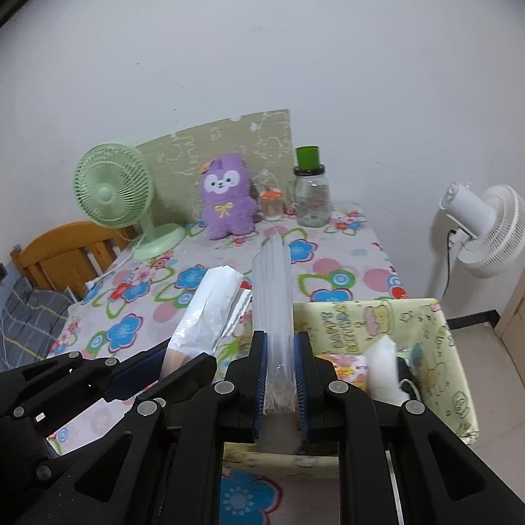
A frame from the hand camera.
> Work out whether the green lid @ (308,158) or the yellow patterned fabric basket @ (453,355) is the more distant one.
the green lid
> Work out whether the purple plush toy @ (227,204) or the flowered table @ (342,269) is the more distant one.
the purple plush toy
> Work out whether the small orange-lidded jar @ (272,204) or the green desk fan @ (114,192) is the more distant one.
the small orange-lidded jar
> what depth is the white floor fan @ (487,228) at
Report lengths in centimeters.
48.1 cm
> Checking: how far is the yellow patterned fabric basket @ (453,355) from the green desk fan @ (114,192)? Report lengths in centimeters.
63.6 cm
